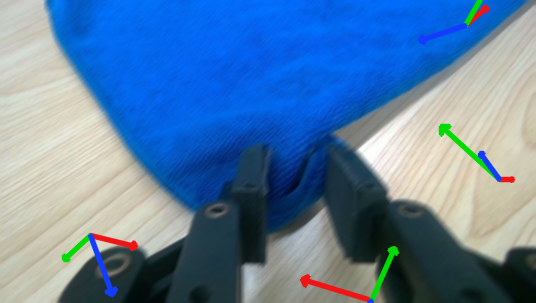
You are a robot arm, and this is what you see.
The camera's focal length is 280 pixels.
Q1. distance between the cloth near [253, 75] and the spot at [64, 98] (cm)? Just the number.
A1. 11.4

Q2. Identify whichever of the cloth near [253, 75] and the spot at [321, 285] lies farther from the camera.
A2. cloth near [253, 75]

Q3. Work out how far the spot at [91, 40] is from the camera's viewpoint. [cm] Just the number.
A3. 18.1

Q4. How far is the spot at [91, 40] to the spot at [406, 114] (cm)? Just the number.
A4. 20.1

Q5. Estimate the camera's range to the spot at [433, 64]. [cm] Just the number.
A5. 14.4

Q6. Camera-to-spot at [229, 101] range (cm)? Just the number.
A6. 14.6

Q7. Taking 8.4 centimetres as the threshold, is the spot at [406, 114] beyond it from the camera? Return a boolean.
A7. true

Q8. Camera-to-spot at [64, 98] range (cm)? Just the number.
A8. 16.3

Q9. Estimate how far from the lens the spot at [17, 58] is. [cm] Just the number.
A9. 18.3

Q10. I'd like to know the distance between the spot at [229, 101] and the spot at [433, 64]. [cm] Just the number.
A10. 11.0

